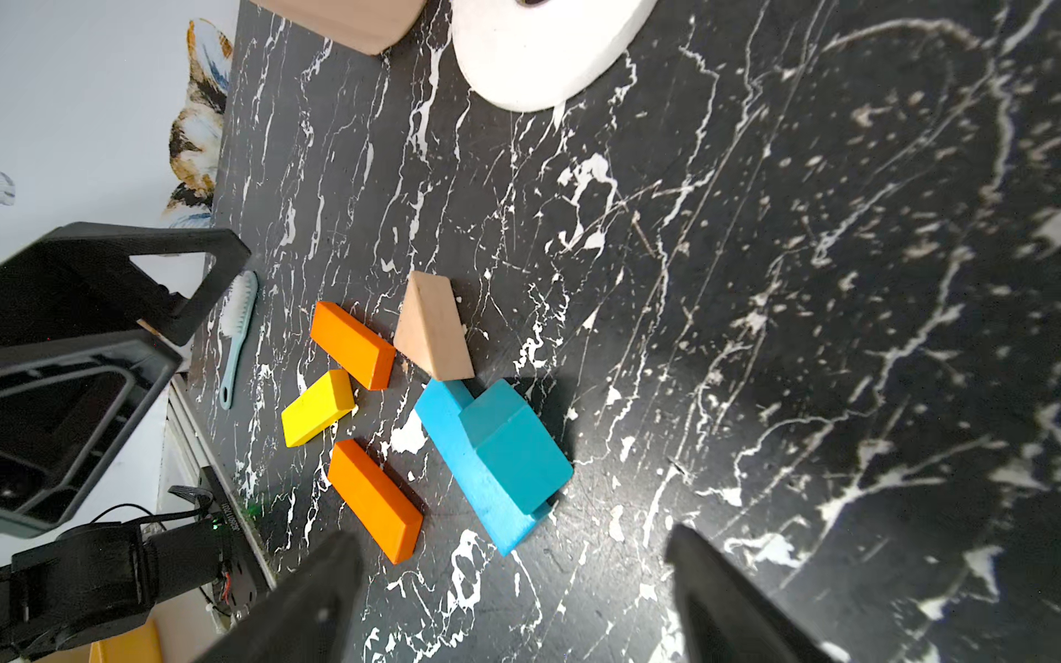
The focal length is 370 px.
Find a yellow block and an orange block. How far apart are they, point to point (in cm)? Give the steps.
Yellow block: pixel (326, 401), depth ≈ 27.5 cm
Orange block: pixel (381, 505), depth ≈ 23.3 cm
Gap across the image ≈ 7.7 cm
Depth gap = 27.5 - 23.3 = 4.2 cm
Straight-line distance = sqrt(gap across the image^2 + depth gap^2) = sqrt(7.7^2 + 4.2^2) = 8.8 cm
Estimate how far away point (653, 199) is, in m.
0.152
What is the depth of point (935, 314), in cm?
10.5
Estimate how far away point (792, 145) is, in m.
0.126
